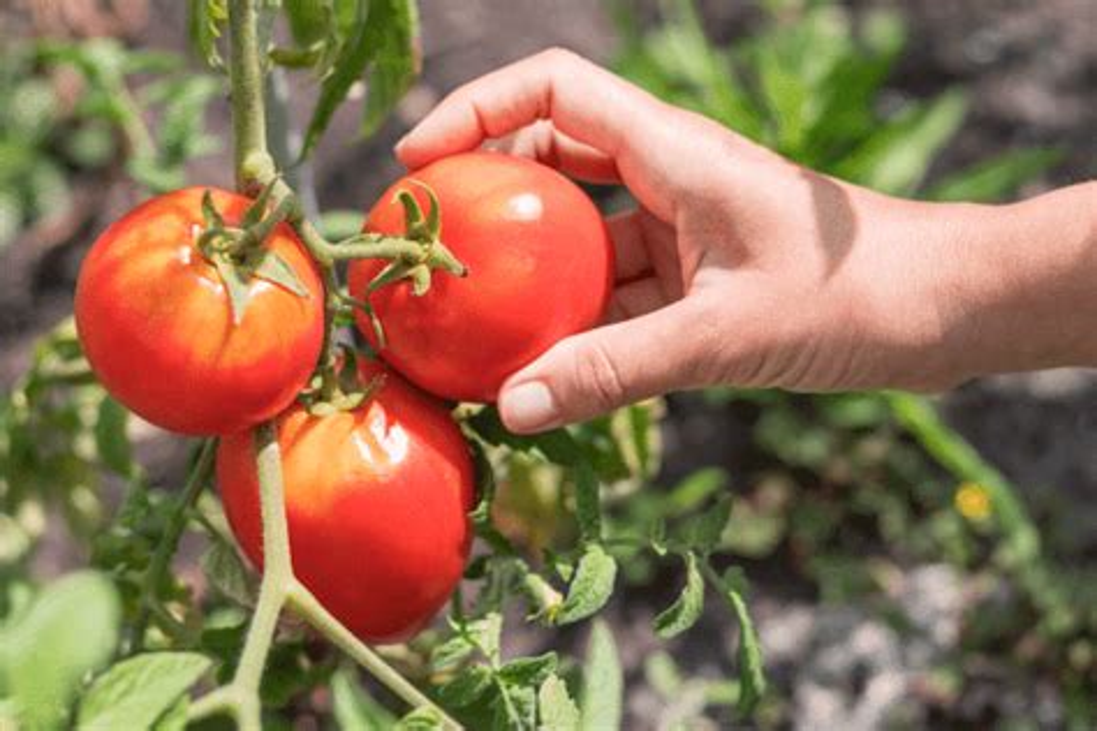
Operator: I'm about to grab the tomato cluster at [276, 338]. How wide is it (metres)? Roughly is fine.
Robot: 0.14m.
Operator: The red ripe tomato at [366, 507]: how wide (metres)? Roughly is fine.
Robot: 0.07m.
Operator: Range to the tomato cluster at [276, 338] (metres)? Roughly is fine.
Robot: 0.61m.
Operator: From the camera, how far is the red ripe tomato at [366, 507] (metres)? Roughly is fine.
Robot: 0.65m.
